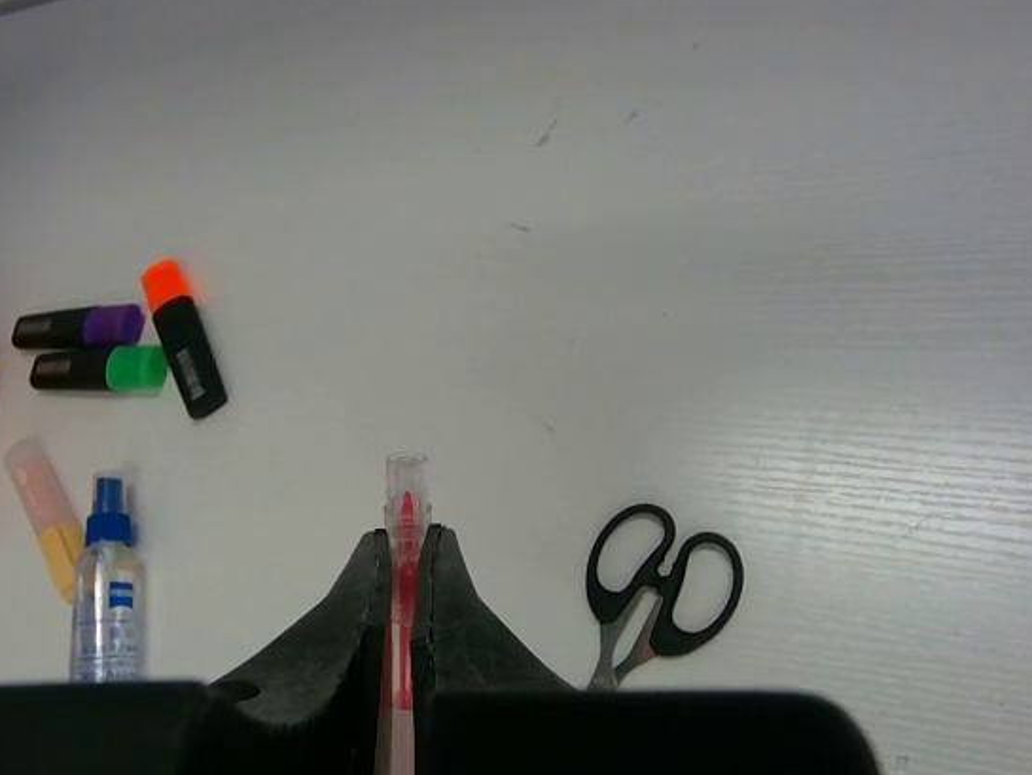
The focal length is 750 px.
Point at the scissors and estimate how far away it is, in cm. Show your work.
Position in the image: (659, 639)
Endpoints: (587, 596), (739, 596)
Size in pixels = 739 - 587 = 152 px
True size ~ 5.7 cm
Depth = focal length * true size / size in pixels = 750 * 5.7 / 152 = 28.1 cm
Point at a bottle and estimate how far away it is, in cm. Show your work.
Position in the image: (105, 652)
Endpoints: (76, 577), (142, 579)
Size in pixels = sqrt((142 - 76)**2 + (579 - 577)**2) = 66 px
True size ~ 3.2 cm
Depth = focal length * true size / size in pixels = 750 * 3.2 / 66 = 36.4 cm
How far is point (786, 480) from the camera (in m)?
0.289
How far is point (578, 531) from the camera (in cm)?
31.4
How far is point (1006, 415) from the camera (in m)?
0.266
